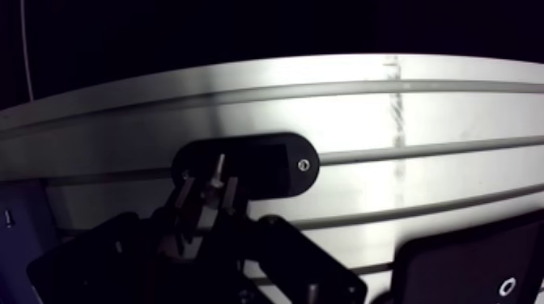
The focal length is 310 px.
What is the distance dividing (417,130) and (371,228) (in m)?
0.084

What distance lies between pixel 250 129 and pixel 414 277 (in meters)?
0.185

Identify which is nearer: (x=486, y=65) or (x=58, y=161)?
(x=486, y=65)

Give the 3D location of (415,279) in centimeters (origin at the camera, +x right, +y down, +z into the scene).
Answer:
(12.8, 10.4, 23.5)

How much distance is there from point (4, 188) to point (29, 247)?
65 millimetres

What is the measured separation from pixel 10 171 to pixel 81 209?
0.096 meters

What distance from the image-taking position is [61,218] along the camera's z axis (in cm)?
23.6

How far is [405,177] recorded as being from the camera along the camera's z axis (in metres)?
0.223

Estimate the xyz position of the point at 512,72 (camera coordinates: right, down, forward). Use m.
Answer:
(0.213, -0.077, 0.201)

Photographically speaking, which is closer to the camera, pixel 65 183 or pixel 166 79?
pixel 166 79

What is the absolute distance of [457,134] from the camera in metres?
0.215

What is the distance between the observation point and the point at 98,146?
0.721ft

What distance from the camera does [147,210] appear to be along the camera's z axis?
0.232m

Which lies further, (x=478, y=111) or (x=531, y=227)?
(x=531, y=227)

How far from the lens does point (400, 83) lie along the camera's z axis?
0.210m

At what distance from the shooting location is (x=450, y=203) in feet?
0.758

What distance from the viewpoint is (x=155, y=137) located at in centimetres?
21.8

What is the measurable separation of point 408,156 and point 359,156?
0.040 metres

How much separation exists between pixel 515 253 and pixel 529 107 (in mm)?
150

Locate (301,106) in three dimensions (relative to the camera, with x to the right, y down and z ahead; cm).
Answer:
(2.3, -3.7, 21.2)

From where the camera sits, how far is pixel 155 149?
22.0 cm
